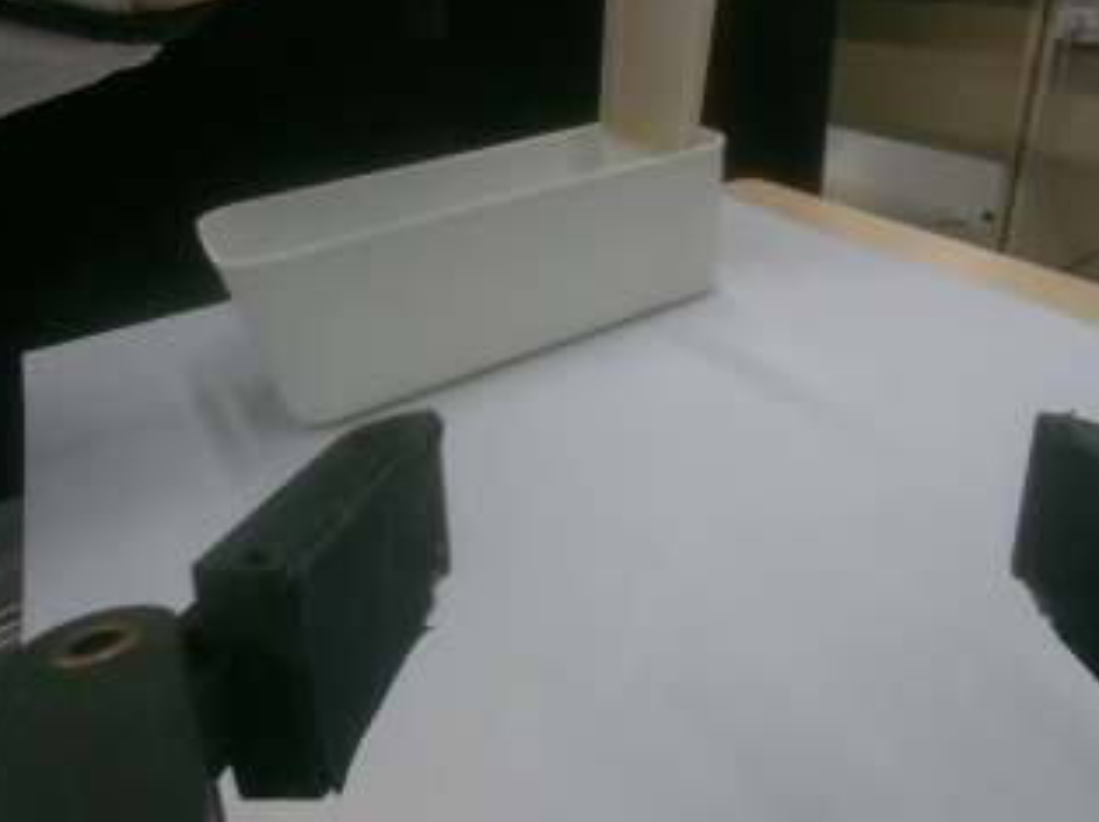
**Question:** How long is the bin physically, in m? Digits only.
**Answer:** 0.260

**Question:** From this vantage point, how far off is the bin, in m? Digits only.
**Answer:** 0.380

